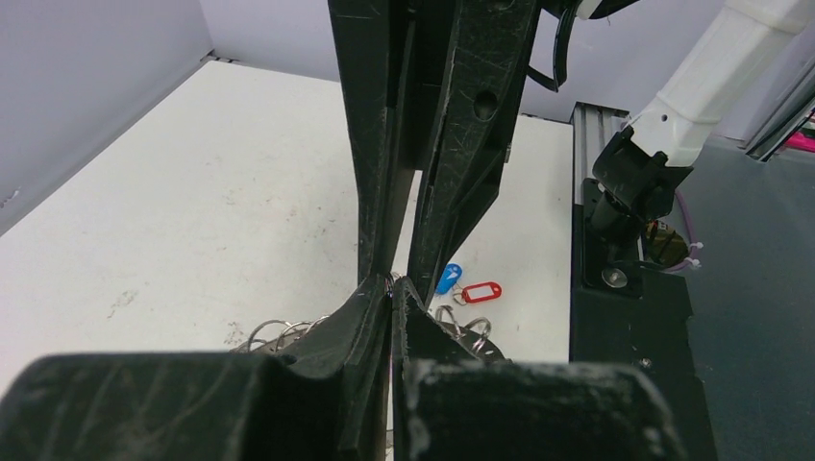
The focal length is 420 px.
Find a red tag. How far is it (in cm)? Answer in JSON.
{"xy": [482, 292], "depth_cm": 49.0}
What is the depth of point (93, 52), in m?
0.619
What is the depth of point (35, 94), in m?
0.557
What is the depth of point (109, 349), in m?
0.432
